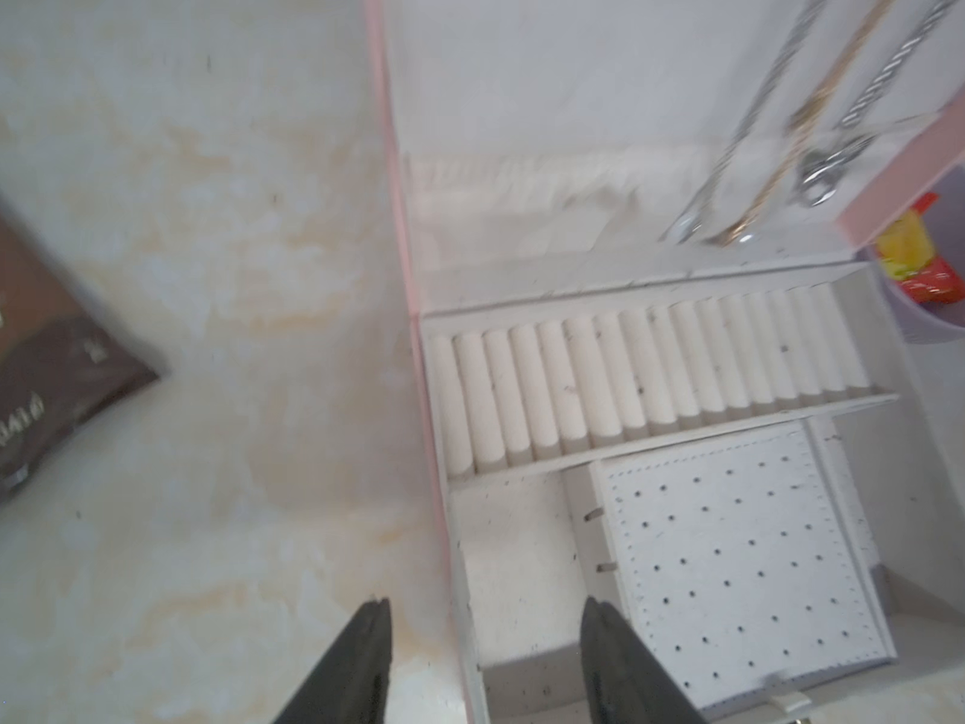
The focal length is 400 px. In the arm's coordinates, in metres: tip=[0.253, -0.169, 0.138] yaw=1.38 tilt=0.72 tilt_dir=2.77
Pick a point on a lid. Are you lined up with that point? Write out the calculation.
Lid: at (567, 109)
Where the gripper would land, going straight down: (436, 539)
Error right in the image ≈ 0.028 m
Error up in the image ≈ 0.131 m
Image right, in the arm's axes = (cos(yaw), sin(yaw)) = (cos(1.38), sin(1.38)) = (0.190, 0.982)
Image up, in the arm's axes = (-sin(yaw), cos(yaw)) = (-0.982, 0.190)
Move = error right × image right + error up × image up = 0.028 × (0.190, 0.982) + 0.131 × (-0.982, 0.190) = (-0.123, 0.052) m
New position = tip + move = (0.253, -0.169) + (-0.123, 0.052) = (0.130, -0.117) m
Distance to move = √((-0.123)² + 0.052²) = 0.134 m
Lined up (within 0.02 m)? 0.134 ≥ 0.02, so no
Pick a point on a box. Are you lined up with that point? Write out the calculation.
Box: at (687, 458)
Where the gripper would land, going straight down: (436, 539)
Error right in the image ≈ 0.106 m
Error up in the image ≈ 0.037 m
Image right, in the arm's axes = (cos(yaw), sin(yaw)) = (cos(1.38), sin(1.38)) = (0.190, 0.982)
Image up, in the arm's axes = (-sin(yaw), cos(yaw)) = (-0.982, 0.190)
Move = error right × image right + error up × image up = 0.106 × (0.190, 0.982) + 0.037 × (-0.982, 0.190) = (-0.016, 0.111) m
New position = tip + move = (0.253, -0.169) + (-0.016, 0.111) = (0.237, -0.058) m
Distance to move = √((-0.016)² + 0.111²) = 0.112 m
Lined up (within 0.02 m)? 0.112 ≥ 0.02, so no
